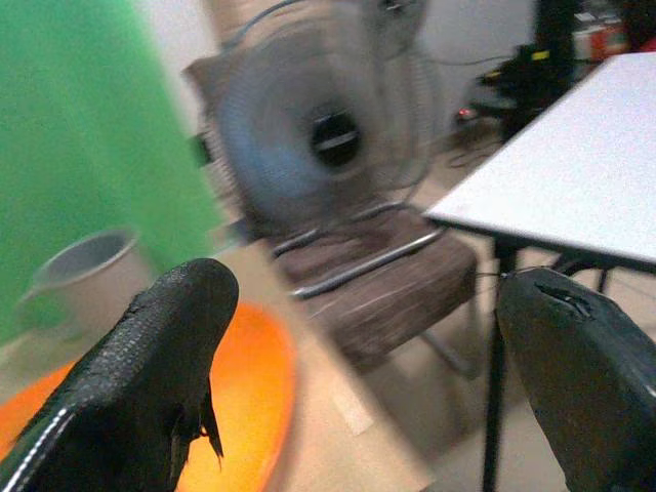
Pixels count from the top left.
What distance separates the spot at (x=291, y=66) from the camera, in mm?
Roughly 823 mm from the viewpoint.

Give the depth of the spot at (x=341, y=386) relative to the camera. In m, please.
About 0.295 m from the camera.

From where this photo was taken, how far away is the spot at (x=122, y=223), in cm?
45.1 cm or so.

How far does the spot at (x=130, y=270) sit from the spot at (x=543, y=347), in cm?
About 39.5 cm.

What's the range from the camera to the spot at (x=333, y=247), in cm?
100.5 cm.

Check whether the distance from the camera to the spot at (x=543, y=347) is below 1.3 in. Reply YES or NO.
NO

